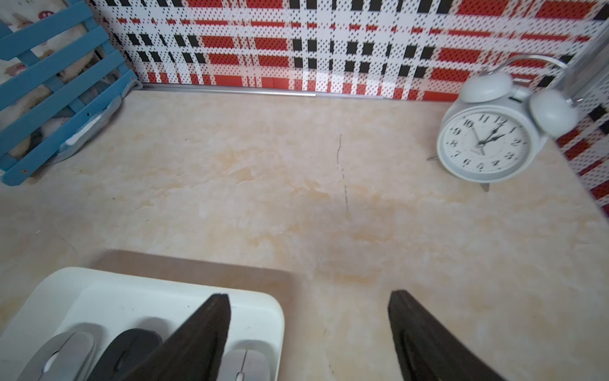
Question: what in-plane offset gets the end effector aligned with the light grey mouse at 60,361 in the wrist cam view
Answer in a sentence.
Answer: The sideways and vertical offset from the gripper's axis to the light grey mouse at 60,361 is 9.8 inches to the left and 6.1 inches down.

Question: How far is the light grey mouse at 60,361 from where the picture was taken? Answer in a sentence.
Answer: The camera's distance to the light grey mouse at 60,361 comes out to 8.5 inches.

